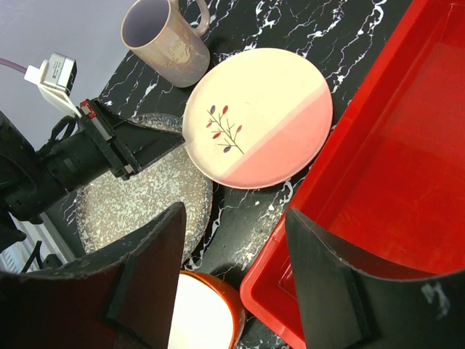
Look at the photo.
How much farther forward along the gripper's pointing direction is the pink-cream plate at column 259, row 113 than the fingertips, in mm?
~240 millimeters
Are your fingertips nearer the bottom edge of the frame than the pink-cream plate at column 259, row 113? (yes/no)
Yes
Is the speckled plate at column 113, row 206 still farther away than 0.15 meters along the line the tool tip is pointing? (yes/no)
Yes
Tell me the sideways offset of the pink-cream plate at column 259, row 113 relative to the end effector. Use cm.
3.5 centimeters to the right
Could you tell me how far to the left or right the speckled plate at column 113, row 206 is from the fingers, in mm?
204 millimeters to the left
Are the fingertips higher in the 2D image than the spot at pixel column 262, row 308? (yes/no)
Yes
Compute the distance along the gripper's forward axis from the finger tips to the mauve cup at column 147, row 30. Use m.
~0.354 meters
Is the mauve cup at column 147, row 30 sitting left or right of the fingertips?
Left
